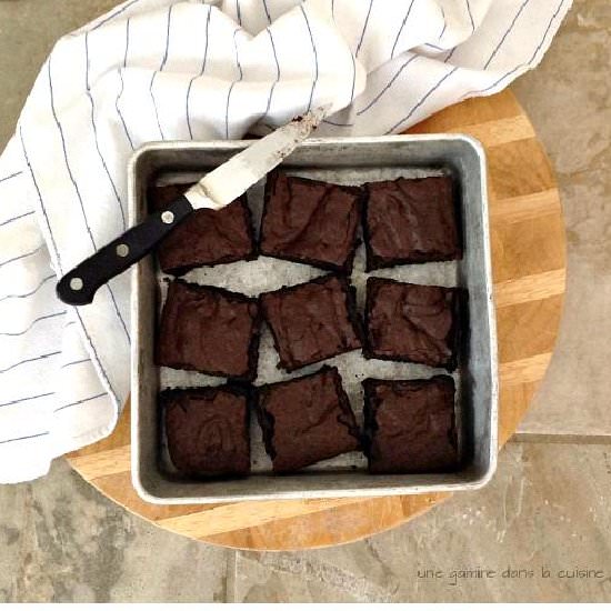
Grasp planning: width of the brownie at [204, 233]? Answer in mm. 51mm.
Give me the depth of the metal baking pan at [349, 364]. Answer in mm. 718mm.
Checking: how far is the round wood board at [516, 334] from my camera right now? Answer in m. 0.711m.
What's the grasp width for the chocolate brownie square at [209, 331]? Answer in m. 0.064m.
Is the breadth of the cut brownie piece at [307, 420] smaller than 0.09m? Yes.
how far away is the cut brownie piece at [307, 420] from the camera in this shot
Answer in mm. 688mm.
